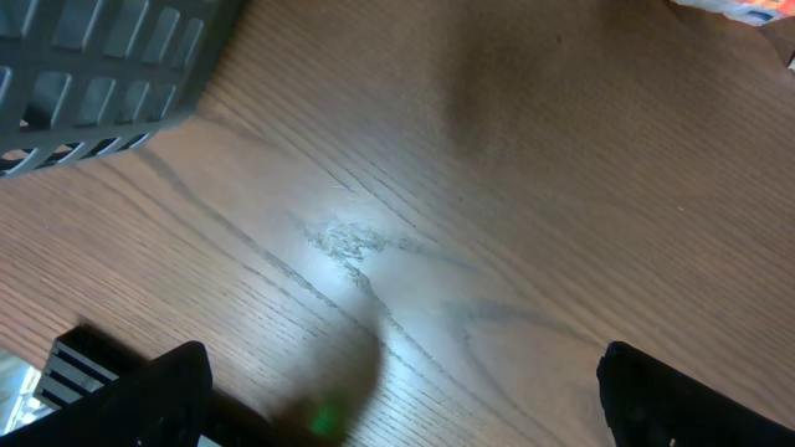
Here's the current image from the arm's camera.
- how far left or right do the fingers have to go to be in line with the grey basket at (x=108, y=60)
Use centimeters.
= 11.5 left
- Is the grey basket at (x=108, y=60) beyond where the jaws end up after a 20 centimetres advance along their pointing direction?
= No.
- Please report the up or down distance, in the wrist camera image, between the gripper's pointing line and the grey basket at (x=108, y=60). Use centimeters.
= 6.1 up
